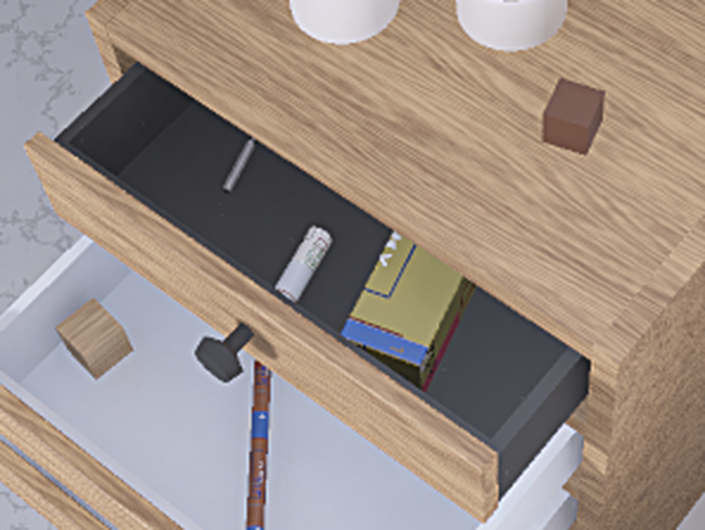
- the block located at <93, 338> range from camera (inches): 36.6
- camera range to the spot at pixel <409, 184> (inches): 31.0
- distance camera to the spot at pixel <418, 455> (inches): 30.3
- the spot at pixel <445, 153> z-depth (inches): 31.4
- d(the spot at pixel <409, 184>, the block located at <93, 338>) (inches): 9.7
